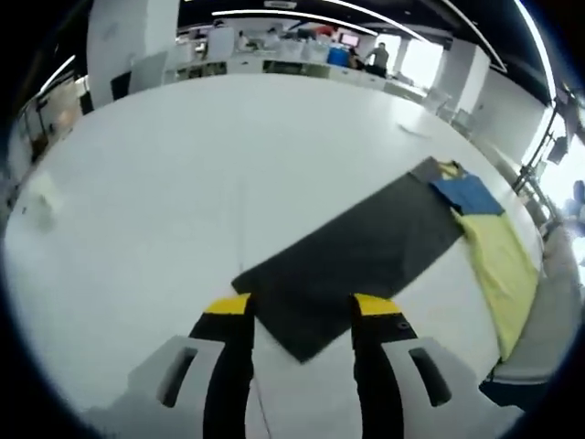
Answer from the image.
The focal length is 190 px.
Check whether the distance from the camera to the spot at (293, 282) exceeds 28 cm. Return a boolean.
False
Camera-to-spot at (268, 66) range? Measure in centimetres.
Roughly 240.3 cm.
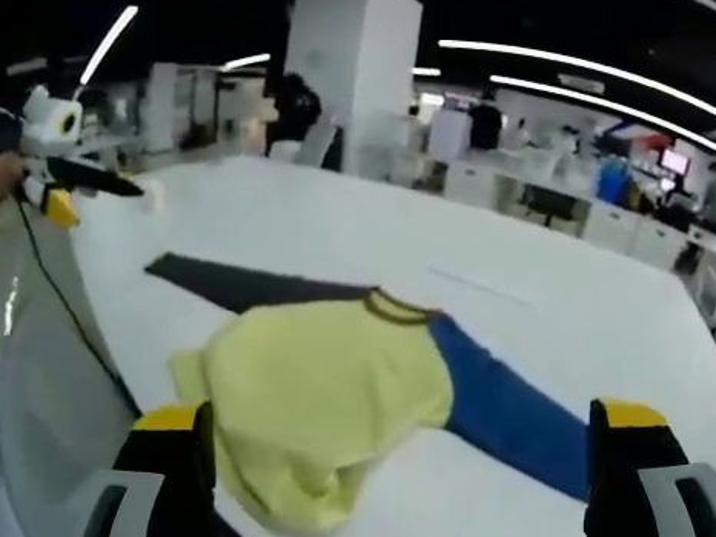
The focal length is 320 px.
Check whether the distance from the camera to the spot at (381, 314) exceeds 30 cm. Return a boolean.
True
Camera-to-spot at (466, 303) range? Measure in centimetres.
Roughly 55.5 cm.
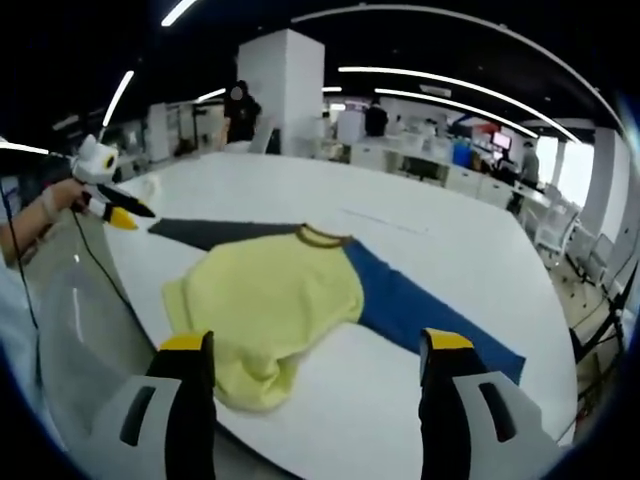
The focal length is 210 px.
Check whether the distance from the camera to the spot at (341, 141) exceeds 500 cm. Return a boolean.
False
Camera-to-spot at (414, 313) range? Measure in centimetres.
Roughly 30.0 cm.
